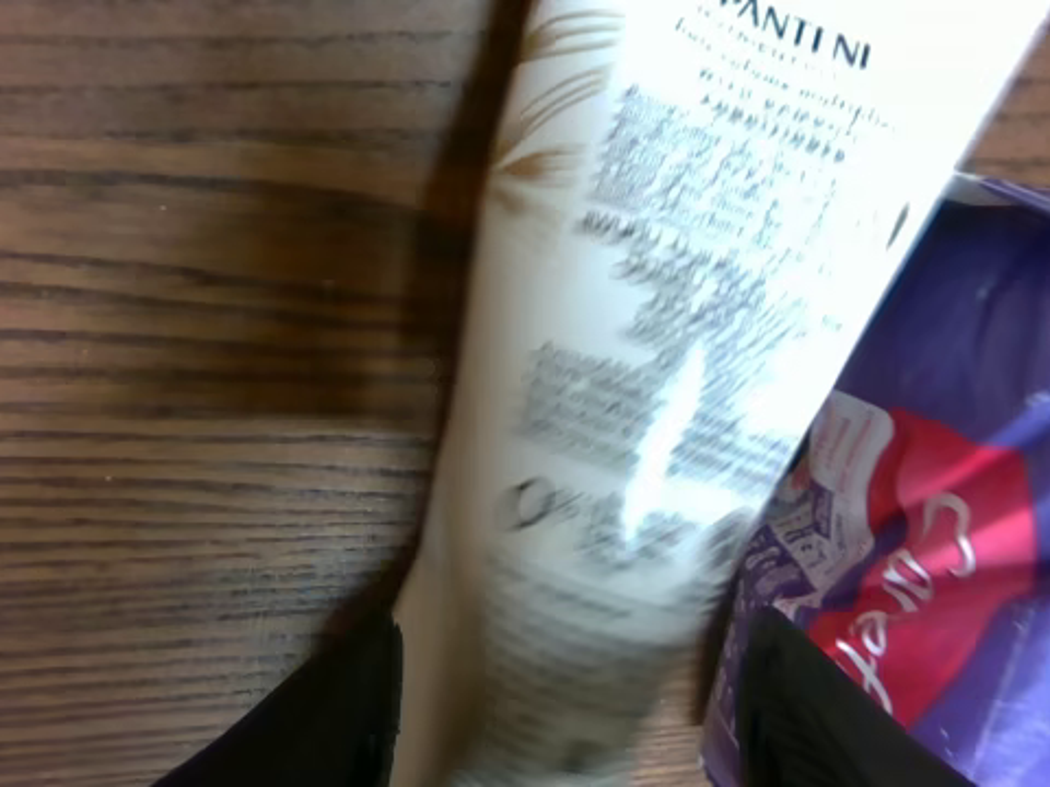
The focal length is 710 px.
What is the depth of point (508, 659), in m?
0.089
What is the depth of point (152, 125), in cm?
10.2
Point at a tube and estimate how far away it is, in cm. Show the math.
Position in the image: (738, 132)
Edges: (478, 260), (802, 438)
Size in the image = √((802 - 478)² + (438 - 260)²) = 370 px
True size ≈ 4.6 cm
Distance = focal length · true size / size in the image = 710 · 4.6 / 370 = 8.8 cm
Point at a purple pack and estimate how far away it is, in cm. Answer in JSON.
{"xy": [1000, 549], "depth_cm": 8.6}
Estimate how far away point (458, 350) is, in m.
0.121
